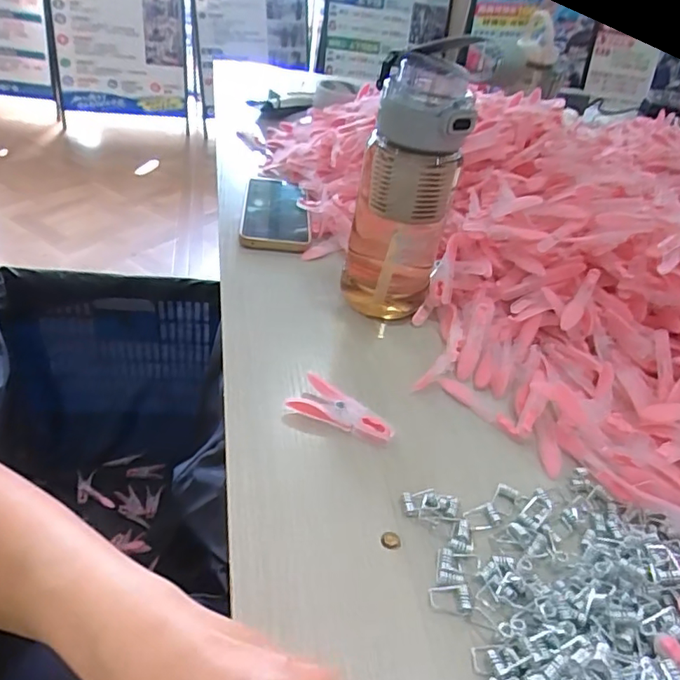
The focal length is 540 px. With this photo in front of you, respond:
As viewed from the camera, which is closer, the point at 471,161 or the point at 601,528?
the point at 601,528

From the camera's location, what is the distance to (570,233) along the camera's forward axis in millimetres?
504

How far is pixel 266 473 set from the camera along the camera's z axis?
358 millimetres

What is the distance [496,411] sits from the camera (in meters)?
0.418

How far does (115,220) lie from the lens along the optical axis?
6.599ft

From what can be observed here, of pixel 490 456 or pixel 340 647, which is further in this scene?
pixel 490 456

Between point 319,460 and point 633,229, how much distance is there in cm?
34.5

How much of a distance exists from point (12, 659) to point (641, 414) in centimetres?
51.4

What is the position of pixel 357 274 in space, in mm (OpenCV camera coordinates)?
(17, -64, 526)

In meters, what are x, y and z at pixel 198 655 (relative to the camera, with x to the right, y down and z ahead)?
(-0.056, 0.126, 0.214)

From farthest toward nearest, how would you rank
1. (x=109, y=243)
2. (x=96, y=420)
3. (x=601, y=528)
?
(x=109, y=243)
(x=96, y=420)
(x=601, y=528)

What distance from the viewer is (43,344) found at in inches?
44.50

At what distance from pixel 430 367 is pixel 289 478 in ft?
0.500

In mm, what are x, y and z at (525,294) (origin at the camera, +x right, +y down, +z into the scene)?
(168, -41, 488)

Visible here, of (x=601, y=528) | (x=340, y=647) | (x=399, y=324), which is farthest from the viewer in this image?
(x=399, y=324)

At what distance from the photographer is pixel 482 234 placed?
0.513m

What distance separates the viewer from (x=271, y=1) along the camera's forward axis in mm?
2340

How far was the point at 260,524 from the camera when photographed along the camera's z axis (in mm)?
329

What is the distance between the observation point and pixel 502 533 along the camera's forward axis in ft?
1.102

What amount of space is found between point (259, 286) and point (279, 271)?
0.108 feet

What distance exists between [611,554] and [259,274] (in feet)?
1.261

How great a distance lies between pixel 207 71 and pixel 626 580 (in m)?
2.758
